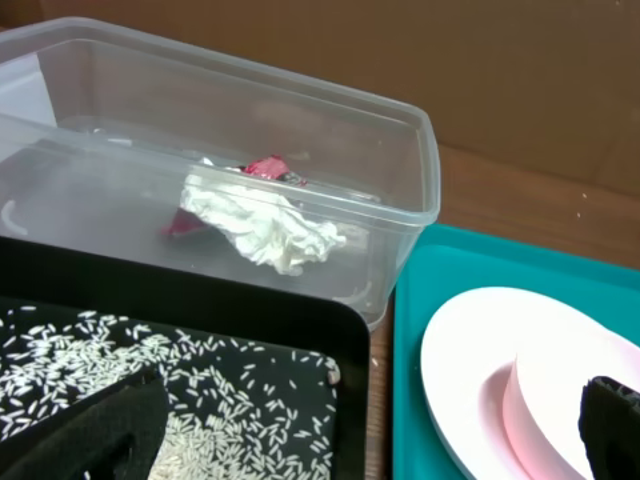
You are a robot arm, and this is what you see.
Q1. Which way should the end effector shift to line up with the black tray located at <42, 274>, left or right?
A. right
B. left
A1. B. left

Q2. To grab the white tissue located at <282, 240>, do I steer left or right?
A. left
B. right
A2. A. left

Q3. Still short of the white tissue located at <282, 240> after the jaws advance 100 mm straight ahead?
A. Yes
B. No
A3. A. Yes

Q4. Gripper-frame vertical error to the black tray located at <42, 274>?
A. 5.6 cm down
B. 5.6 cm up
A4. A. 5.6 cm down

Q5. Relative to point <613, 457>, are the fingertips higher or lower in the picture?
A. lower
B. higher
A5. B. higher

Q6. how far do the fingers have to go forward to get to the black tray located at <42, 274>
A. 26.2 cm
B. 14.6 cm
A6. B. 14.6 cm

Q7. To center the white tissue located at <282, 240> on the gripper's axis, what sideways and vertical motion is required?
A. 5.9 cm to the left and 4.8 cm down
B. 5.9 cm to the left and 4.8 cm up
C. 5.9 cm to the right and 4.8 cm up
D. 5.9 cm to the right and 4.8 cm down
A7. A. 5.9 cm to the left and 4.8 cm down

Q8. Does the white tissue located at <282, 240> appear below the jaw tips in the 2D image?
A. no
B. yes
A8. A. no

